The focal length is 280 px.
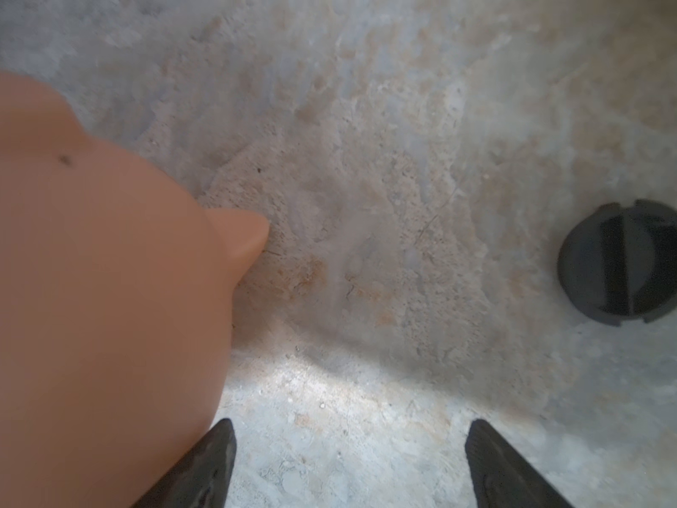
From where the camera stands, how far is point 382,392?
11.7 centimetres

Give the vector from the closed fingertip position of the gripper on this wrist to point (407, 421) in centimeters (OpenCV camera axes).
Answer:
(2.5, 1.0, 2.3)

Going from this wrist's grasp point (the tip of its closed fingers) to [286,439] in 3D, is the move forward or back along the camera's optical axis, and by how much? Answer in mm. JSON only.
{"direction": "forward", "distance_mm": 37}

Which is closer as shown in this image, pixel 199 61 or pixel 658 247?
pixel 658 247

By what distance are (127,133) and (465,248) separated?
0.154m

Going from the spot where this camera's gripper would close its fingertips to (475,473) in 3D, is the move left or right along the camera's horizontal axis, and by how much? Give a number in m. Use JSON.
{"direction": "right", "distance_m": 0.038}

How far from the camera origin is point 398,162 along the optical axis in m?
0.109

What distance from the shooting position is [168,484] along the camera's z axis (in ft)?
0.218

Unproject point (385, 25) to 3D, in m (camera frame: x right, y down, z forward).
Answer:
(0.017, -0.076, 0.106)

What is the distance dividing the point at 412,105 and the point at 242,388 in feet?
0.437

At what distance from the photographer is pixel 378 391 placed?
0.385 feet

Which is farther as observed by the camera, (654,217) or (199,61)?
(199,61)

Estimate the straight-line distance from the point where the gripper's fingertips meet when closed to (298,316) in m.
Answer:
0.048

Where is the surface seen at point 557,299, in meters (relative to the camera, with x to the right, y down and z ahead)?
(0.080, 0.015, 0.099)

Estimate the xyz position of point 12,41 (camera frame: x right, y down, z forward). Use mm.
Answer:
(-153, -93, 146)

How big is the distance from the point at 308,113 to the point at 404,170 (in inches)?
1.72

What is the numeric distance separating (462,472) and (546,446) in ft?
0.112

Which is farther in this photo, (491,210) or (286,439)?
(286,439)

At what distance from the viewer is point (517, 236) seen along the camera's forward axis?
101 mm

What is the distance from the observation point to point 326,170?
0.116 meters

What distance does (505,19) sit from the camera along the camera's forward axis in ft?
0.318

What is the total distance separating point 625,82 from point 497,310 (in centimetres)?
7.9

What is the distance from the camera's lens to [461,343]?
0.108 metres

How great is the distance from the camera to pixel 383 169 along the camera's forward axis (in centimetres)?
11.0

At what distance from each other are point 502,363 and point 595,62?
0.100 metres
